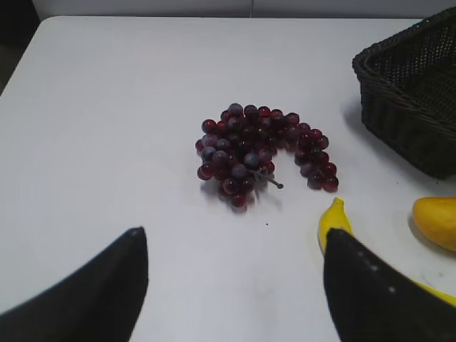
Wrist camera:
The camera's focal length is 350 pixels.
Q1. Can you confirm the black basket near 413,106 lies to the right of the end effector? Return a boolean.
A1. True

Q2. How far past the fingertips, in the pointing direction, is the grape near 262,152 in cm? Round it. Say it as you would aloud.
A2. Twenty-nine centimetres

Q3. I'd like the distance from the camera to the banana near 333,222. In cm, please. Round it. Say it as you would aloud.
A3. Thirty-seven centimetres

